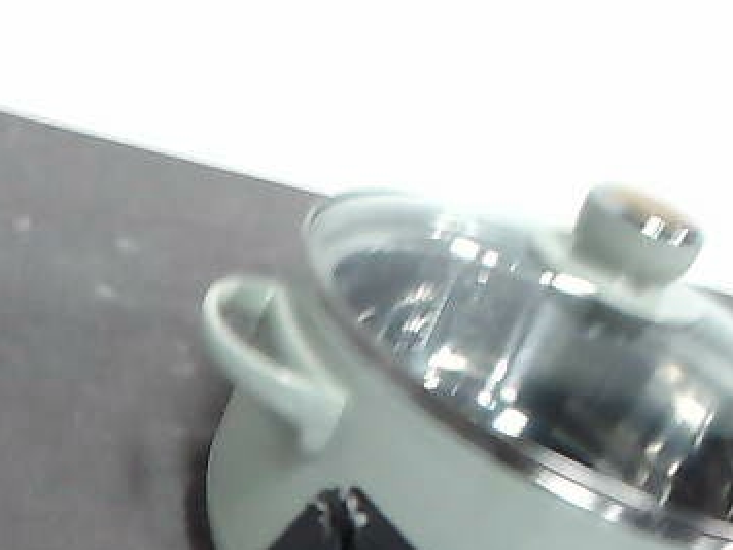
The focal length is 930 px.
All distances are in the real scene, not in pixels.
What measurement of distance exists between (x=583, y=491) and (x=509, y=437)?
0.083 feet

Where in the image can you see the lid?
[594,361]

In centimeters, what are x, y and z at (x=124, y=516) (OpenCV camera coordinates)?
(-10.3, 10.2, 38.9)

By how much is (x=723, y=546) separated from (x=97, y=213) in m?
0.499

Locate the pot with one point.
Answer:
(449, 495)

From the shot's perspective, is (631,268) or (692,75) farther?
(692,75)

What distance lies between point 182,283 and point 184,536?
23.9 centimetres

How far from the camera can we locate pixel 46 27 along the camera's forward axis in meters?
0.742

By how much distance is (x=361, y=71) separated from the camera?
831 millimetres

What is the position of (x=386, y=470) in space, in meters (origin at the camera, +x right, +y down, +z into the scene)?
(0.006, 0.061, 0.286)

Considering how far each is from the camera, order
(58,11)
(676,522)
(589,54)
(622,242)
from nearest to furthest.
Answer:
(676,522) < (622,242) < (58,11) < (589,54)

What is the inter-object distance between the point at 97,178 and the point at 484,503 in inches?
20.36

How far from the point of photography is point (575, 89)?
2.916 ft

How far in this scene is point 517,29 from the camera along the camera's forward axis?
0.844 meters

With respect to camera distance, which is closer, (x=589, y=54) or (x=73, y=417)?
(x=73, y=417)

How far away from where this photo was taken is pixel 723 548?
0.268 metres

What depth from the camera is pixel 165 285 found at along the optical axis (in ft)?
1.949

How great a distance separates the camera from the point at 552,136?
0.911m

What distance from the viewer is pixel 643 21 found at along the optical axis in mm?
868
